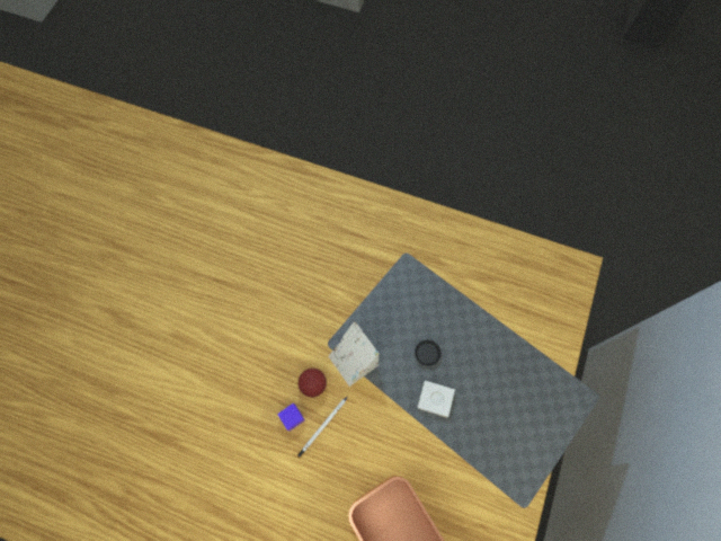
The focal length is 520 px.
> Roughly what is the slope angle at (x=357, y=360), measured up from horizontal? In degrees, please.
61°
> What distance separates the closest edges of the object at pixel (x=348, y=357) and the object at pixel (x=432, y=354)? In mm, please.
76 mm
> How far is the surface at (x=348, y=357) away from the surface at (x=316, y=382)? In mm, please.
78 mm
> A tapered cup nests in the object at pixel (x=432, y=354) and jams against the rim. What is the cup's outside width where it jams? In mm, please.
52 mm
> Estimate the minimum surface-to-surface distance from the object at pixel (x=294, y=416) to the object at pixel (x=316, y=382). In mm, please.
24 mm
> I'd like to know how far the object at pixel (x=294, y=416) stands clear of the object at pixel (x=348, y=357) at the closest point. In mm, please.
107 mm
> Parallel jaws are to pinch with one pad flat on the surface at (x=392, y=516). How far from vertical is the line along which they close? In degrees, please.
0°
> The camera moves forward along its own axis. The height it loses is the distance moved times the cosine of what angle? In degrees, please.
20°
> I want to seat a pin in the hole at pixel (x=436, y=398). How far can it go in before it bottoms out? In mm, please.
5 mm
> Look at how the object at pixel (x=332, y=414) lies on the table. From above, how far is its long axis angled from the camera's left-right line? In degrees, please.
50°
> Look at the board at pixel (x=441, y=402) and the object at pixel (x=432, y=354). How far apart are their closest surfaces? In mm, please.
30 mm
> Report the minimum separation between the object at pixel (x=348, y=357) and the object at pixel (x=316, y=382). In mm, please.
34 mm
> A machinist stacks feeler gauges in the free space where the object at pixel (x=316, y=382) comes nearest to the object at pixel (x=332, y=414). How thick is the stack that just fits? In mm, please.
40 mm
